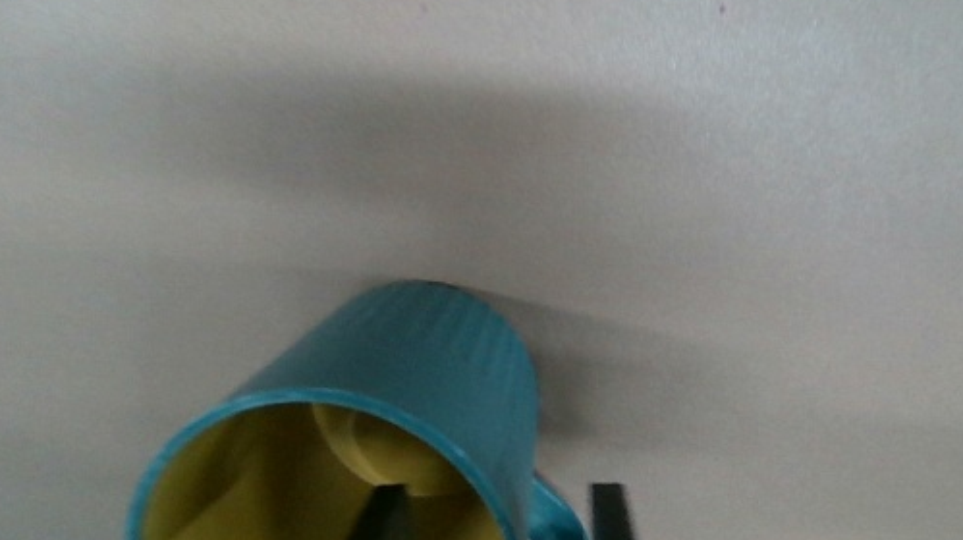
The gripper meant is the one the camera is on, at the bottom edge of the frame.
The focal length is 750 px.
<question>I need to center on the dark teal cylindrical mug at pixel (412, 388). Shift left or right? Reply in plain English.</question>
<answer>It's left for the dark teal cylindrical mug.</answer>
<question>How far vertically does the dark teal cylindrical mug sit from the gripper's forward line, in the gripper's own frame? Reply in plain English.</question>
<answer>Estimate: 0.03 m up.</answer>
